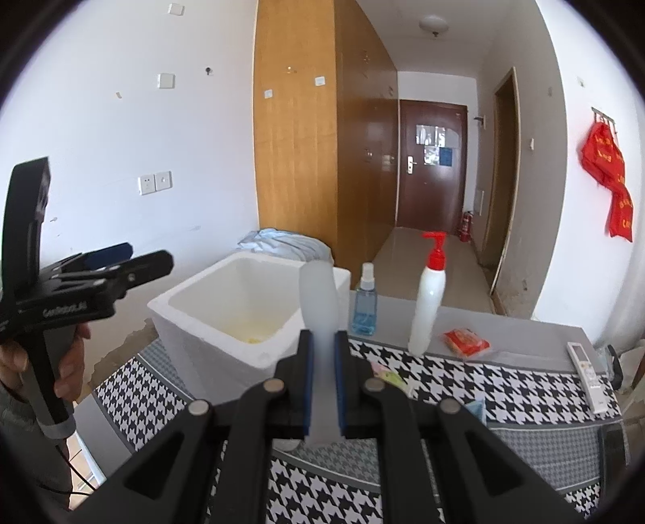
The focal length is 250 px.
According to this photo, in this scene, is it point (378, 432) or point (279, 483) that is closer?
point (378, 432)

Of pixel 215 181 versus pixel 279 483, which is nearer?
pixel 279 483

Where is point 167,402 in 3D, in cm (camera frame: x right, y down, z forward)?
(-23.1, 19.0, 27.6)

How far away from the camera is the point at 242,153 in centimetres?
136.4

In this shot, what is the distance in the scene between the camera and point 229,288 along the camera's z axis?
1.075 ft

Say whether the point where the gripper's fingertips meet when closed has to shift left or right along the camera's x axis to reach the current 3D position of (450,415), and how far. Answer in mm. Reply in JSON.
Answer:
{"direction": "right", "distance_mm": 39}

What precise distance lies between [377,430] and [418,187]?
12.581 feet

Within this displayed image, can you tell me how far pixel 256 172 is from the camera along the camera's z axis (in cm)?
152.0

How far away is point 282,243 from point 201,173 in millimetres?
644

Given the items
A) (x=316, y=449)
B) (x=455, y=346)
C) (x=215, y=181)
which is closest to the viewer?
(x=316, y=449)

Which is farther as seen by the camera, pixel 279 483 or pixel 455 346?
pixel 455 346

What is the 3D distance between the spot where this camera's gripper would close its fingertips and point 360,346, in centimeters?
29.2

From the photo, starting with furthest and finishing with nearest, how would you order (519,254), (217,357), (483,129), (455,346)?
(483,129), (519,254), (455,346), (217,357)

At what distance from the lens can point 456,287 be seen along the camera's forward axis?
2016mm

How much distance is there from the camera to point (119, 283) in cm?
10.9

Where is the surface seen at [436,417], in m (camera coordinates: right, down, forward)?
(0.036, 0.046, 0.063)

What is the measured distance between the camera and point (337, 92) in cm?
111.3

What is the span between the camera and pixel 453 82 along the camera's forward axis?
2395mm

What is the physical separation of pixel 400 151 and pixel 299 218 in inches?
102.41

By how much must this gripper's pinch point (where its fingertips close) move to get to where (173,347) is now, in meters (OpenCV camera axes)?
(-0.165, 0.044, 0.098)

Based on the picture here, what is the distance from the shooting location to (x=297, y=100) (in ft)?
3.92

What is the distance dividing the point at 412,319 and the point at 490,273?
2.38m

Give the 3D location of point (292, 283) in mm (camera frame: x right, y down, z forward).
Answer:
(-40, 12, 319)

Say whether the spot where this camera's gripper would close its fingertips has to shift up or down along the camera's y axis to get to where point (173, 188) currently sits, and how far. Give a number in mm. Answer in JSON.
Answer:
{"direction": "up", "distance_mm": 458}

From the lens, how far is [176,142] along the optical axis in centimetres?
92.5

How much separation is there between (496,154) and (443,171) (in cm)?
126.7

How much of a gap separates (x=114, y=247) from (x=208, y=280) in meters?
0.13
